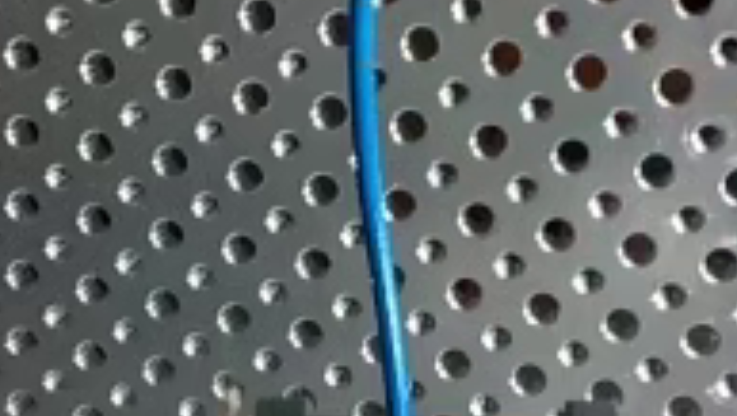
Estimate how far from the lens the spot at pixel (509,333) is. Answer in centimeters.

29.5 cm.

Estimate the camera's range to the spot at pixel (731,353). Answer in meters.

0.280 m.

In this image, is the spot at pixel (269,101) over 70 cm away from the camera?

Nope.

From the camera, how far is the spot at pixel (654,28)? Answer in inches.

10.4 in.

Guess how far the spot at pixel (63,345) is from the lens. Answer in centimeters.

32.2 cm.

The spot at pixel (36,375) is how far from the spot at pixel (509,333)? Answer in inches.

5.3 in.

